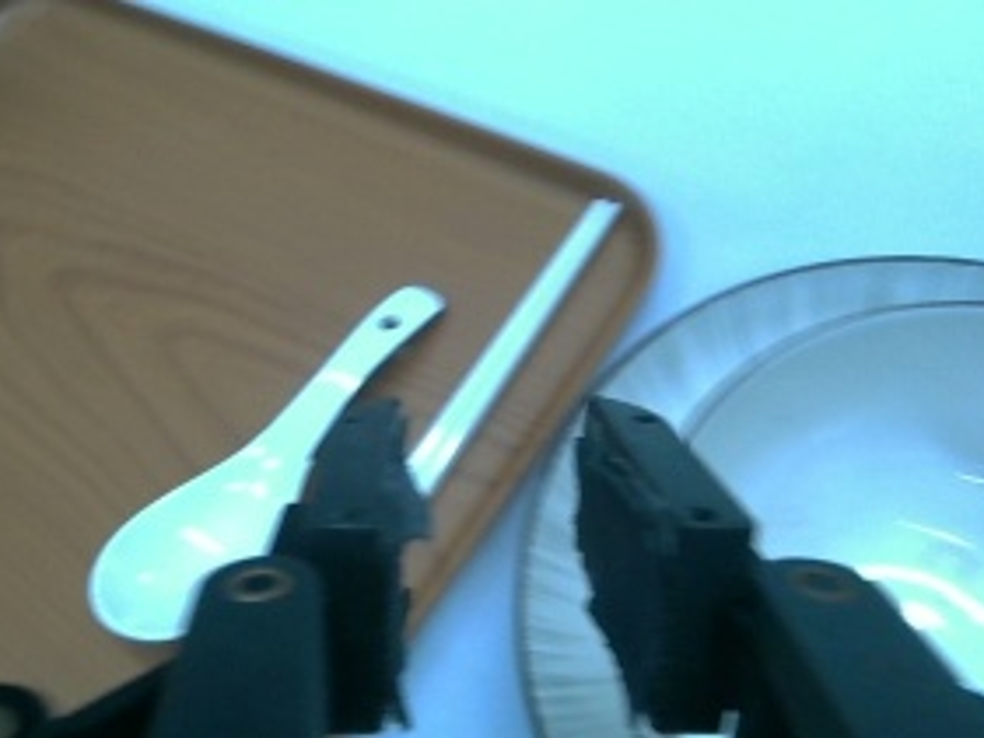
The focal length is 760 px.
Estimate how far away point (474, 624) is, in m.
0.207
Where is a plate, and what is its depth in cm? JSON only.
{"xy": [919, 403], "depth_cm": 19.2}
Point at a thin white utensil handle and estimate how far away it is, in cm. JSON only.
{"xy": [509, 344], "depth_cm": 23.4}
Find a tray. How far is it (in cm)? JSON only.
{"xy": [40, 278], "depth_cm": 29.5}
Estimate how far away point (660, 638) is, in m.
0.075
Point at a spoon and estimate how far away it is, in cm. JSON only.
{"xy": [204, 526], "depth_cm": 21.7}
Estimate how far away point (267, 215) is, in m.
0.284
